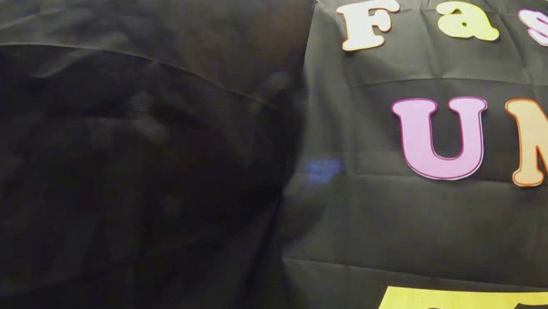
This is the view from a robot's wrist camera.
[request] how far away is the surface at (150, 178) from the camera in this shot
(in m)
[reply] 0.370
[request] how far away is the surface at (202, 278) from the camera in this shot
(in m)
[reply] 0.448
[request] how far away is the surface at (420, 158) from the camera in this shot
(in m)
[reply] 0.689
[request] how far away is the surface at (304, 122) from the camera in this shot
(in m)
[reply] 0.904
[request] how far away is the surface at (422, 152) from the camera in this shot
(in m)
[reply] 0.689
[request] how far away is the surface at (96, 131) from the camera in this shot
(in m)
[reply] 0.289
